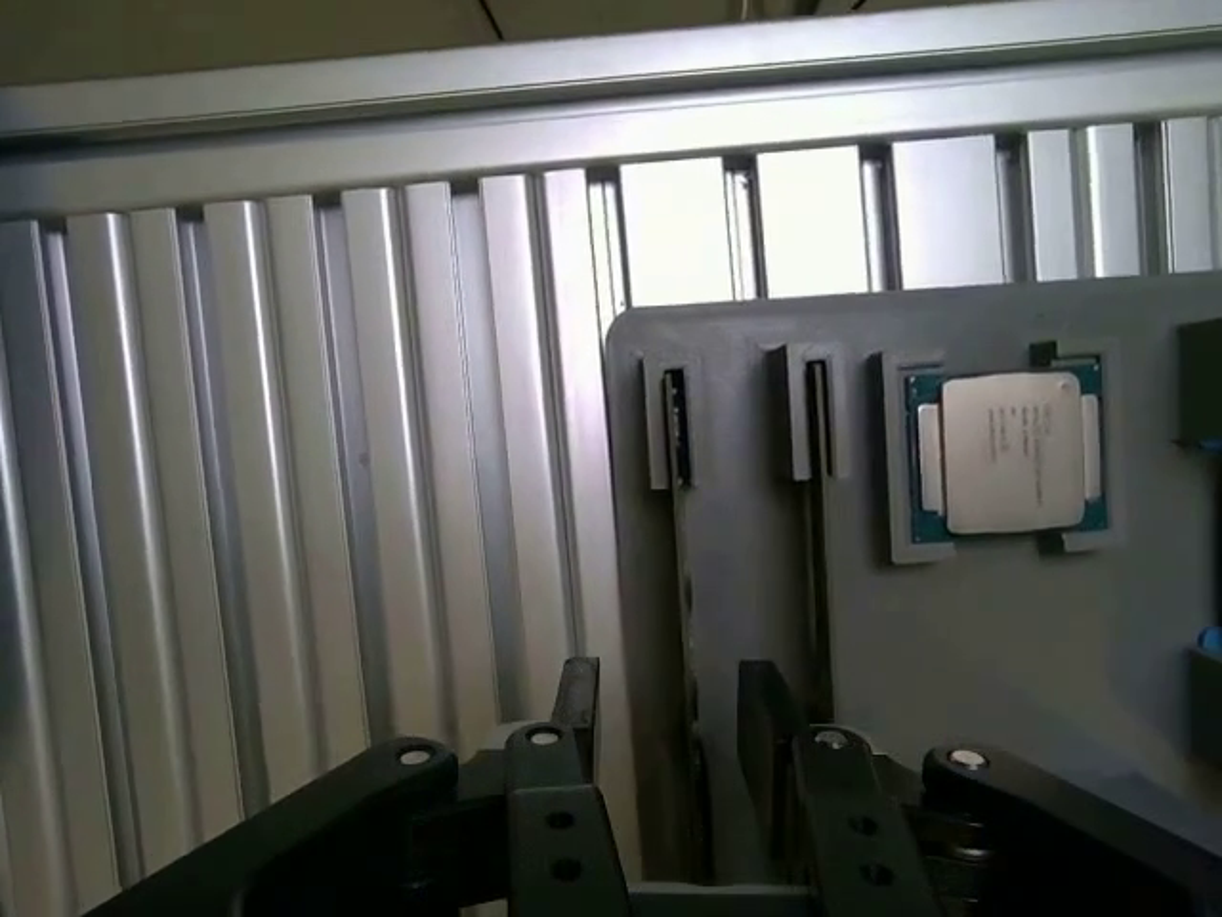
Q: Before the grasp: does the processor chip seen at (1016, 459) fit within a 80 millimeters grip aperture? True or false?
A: true
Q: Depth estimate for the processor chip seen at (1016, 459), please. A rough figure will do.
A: ~200 millimeters
